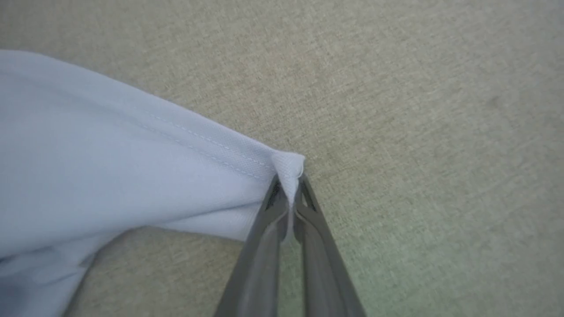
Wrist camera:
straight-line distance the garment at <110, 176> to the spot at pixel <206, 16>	0.099 meters
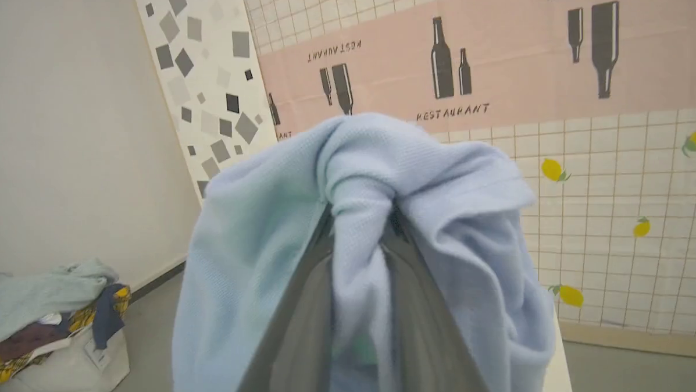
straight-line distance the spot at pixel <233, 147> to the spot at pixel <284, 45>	0.427 meters
